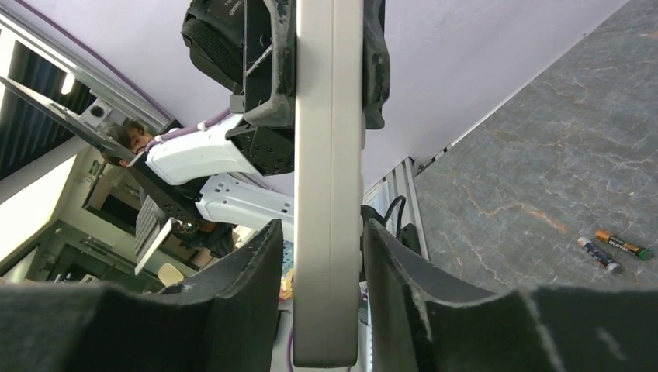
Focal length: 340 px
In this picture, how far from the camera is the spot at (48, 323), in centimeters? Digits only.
3.2
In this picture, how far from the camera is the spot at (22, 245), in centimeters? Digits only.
408.7
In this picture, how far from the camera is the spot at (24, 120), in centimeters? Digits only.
353.5
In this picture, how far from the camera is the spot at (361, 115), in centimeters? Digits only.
10.5
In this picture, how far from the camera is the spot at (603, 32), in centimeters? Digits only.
46.9
